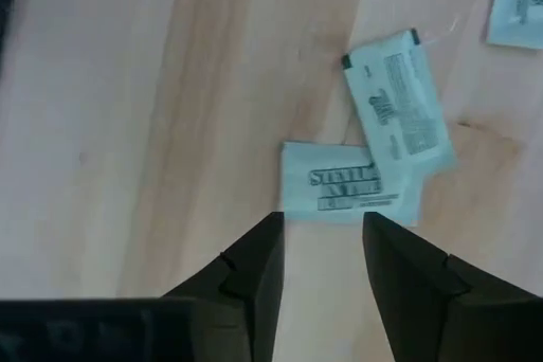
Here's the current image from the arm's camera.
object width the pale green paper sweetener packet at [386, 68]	3 cm
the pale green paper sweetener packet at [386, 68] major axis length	6 cm
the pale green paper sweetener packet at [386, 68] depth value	15 cm
